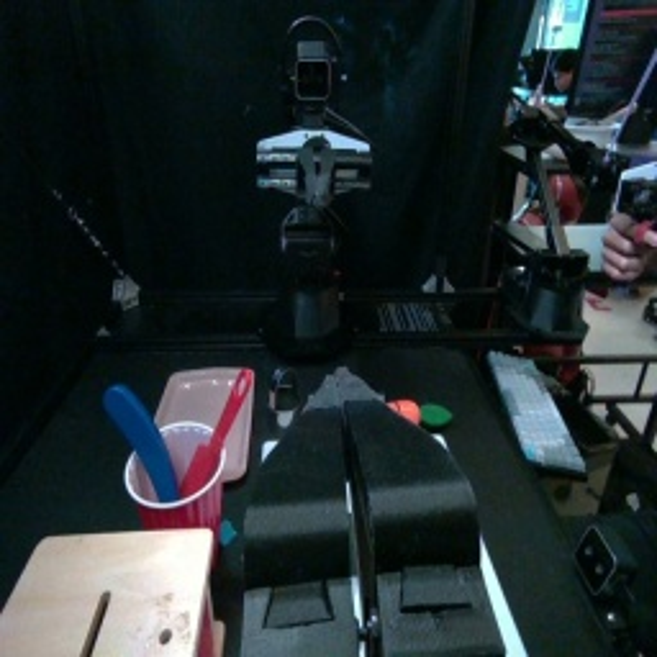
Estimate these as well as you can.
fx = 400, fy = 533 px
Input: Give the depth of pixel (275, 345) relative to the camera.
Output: 738 millimetres
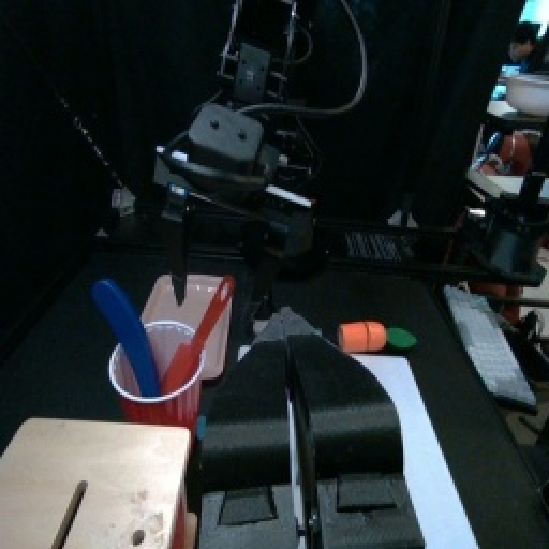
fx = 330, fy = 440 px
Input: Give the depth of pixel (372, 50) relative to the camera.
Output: 789 millimetres
